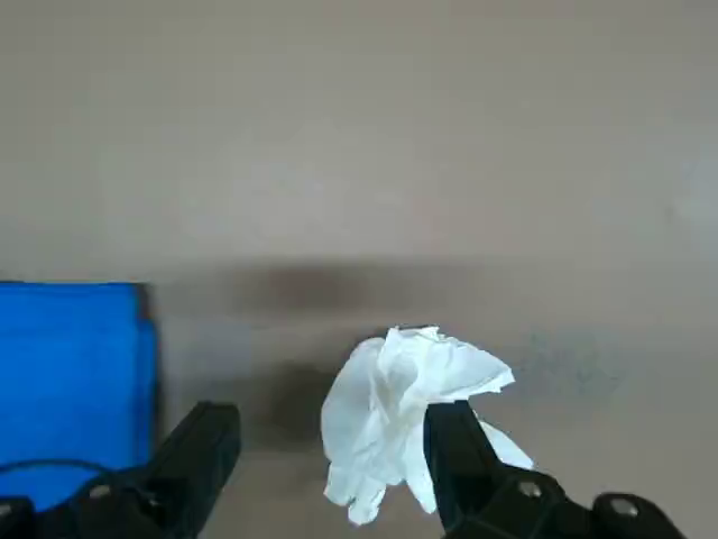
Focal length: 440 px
Question: Is it more than 130 mm from the camera to pixel x=239, y=473? Yes or no?
Answer: Yes.

Question: Is it more than 200 mm from the camera to pixel x=330, y=505? Yes or no?
Answer: Yes.

Question: Is it more than 200 mm from the camera to pixel x=290, y=129? Yes or no?
Answer: Yes.

Question: Is it more than 110 mm from the camera to pixel x=380, y=390? Yes or no?
Answer: Yes.

